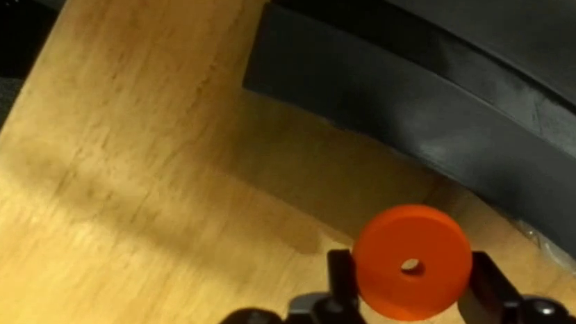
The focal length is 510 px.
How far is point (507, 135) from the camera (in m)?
0.160
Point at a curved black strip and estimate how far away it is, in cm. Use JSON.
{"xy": [316, 67], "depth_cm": 15.3}
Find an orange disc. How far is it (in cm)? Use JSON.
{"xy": [412, 251], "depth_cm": 15.5}
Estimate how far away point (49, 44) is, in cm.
16.9
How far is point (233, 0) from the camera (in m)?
0.173
